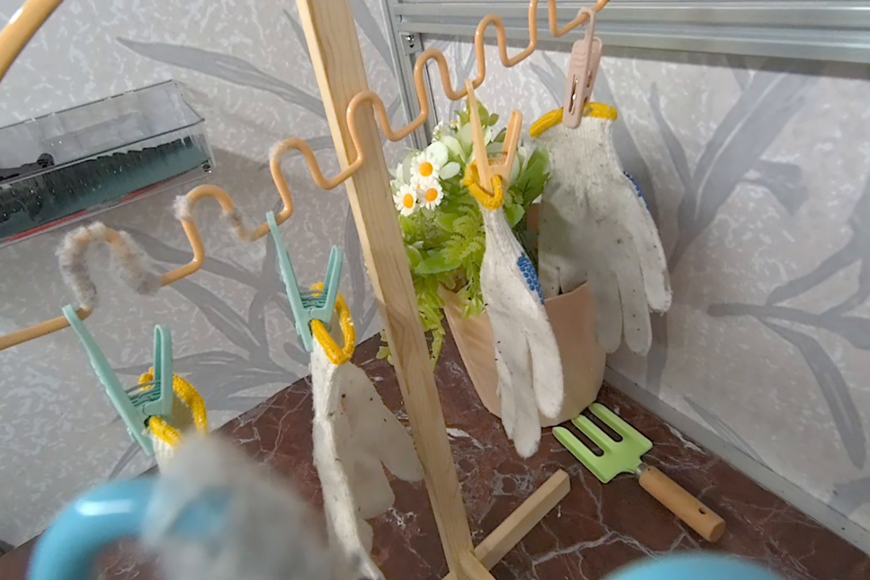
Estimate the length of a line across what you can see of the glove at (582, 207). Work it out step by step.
True span: about 20.2 cm
Opposite edges: (555, 126), (630, 348)
Span in the image = sqrt((630 - 555)^2 + (348 - 126)^2) = 234 px
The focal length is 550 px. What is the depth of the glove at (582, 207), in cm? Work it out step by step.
Depth = focal length * true span / span in the image = 550 * 20.2 / 234 = 47.5 cm
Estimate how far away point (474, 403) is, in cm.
67.7
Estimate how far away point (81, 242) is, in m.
0.215
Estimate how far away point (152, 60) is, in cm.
61.2
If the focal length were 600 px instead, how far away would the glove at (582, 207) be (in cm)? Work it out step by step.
Depth = focal length * true span / span in the image = 600 * 20.2 / 234 = 51.8 cm
